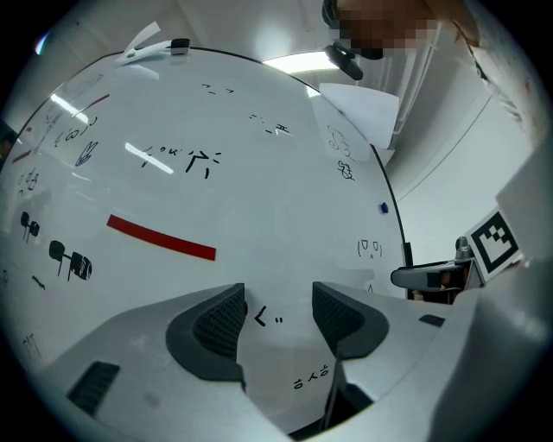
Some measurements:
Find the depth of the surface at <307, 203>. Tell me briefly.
The camera is separated from the surface at <307, 203> by 16.3 cm.

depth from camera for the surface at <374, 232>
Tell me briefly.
The range from the camera to the surface at <374, 232> is 22.6 cm.

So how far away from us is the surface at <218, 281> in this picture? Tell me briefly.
The surface at <218, 281> has a depth from the camera of 9.6 cm.

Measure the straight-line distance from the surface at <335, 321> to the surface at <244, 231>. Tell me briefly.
Going straight from the surface at <335, 321> to the surface at <244, 231> covers 10.0 cm.

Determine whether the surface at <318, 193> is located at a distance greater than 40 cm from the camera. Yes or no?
no

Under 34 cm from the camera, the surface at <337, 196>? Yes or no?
yes

